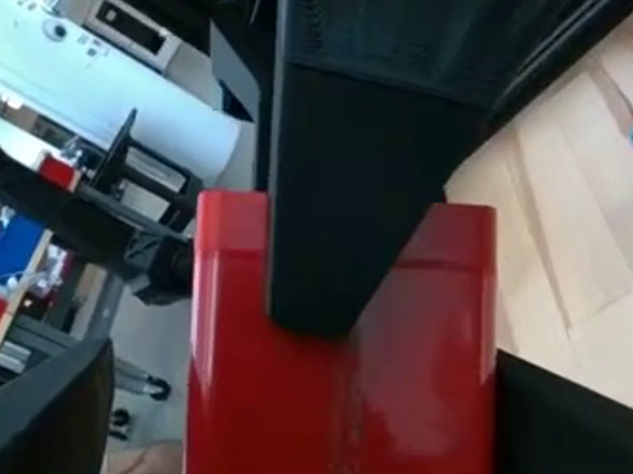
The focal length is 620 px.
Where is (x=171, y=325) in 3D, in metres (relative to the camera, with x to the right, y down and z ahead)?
(-0.878, 0.534, 3.646)

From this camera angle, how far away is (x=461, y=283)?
0.09 metres

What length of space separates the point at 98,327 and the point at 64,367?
11.898ft

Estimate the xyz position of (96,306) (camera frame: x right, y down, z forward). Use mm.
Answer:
(-1292, 409, 3503)

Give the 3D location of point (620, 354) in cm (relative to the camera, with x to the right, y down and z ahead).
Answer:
(15.1, 6.0, 33.5)

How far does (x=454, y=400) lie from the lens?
0.295ft

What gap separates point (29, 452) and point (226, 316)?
32 mm

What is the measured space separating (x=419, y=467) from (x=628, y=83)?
408 mm

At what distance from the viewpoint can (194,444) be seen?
8.9 cm

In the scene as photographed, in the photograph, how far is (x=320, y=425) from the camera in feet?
0.29

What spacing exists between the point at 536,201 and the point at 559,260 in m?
0.06

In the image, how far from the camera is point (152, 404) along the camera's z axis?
10.855 ft

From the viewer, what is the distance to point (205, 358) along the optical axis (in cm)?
8.9

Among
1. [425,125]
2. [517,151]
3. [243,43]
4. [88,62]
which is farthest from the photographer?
[88,62]

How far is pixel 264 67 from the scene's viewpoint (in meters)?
0.14

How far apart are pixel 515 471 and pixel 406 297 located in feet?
0.10

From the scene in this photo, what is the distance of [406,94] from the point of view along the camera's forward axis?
0.245 feet

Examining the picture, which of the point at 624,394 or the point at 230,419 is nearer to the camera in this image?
the point at 230,419

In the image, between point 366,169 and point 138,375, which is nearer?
point 366,169

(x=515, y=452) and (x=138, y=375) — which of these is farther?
(x=138, y=375)

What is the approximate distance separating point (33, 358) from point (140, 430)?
703mm

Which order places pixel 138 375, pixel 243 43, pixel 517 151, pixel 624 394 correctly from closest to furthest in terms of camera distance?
pixel 243 43 < pixel 624 394 < pixel 517 151 < pixel 138 375

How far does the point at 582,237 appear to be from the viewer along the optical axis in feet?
1.30
